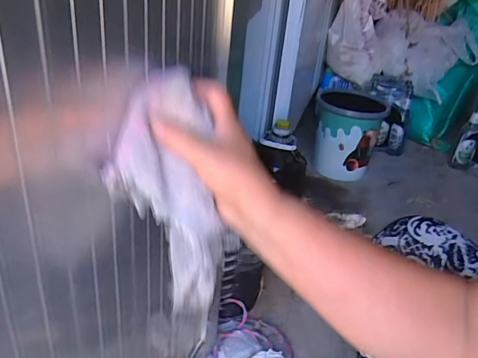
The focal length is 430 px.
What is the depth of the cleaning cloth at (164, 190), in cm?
36.7
